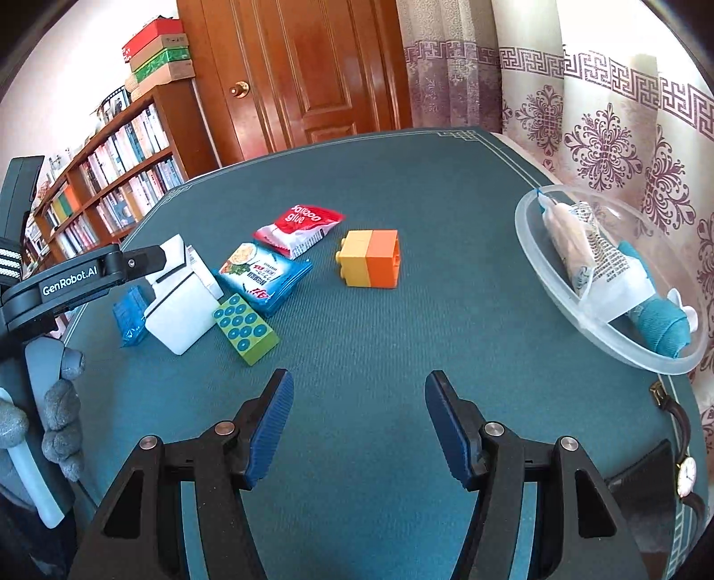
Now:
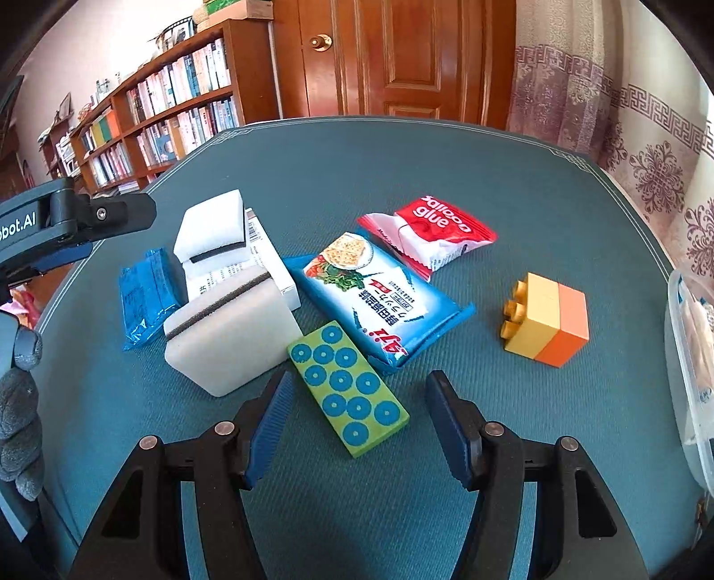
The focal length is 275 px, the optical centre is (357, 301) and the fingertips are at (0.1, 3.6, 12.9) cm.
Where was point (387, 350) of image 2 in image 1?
[258, 297]
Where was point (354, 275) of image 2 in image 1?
[245, 266]
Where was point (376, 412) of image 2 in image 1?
[254, 331]
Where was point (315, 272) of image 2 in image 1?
[225, 270]
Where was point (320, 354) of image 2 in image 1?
[228, 311]
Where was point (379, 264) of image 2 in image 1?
[260, 256]
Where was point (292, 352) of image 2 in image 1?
[214, 314]
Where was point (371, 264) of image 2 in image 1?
[255, 257]
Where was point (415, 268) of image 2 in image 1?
[282, 252]
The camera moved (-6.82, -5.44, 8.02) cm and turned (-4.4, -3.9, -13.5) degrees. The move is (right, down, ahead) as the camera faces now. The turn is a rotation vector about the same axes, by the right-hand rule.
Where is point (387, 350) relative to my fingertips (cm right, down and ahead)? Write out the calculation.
Match in image 1: (258, 297)
Lens distortion: too large to triangulate
Depth by eye ~ 11.7 cm
Right of the camera = (x - centre x) * depth / focal length = (387 - 357) * 11.7 / 275 = 1.3 cm
Down from the camera = (y - centre y) * depth / focal length = (350 - 301) * 11.7 / 275 = 2.1 cm
Offset = (right, down, depth) - fingertips = (1.3, 2.1, 11.7) - (0.1, 3.6, 12.9) = (1.2, -1.5, -1.2) cm
Between the fingers? maybe
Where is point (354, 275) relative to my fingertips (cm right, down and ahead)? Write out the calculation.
Match in image 1: (245, 266)
Lens distortion: too large to triangulate
Depth by eye ~ 14.4 cm
Right of the camera = (x - centre x) * depth / focal length = (354 - 357) * 14.4 / 275 = -0.2 cm
Down from the camera = (y - centre y) * depth / focal length = (275 - 301) * 14.4 / 275 = -1.4 cm
Offset = (right, down, depth) - fingertips = (-0.2, -1.4, 14.4) - (0.1, 3.6, 12.9) = (-0.3, -5.0, 1.5) cm
Between the fingers? no
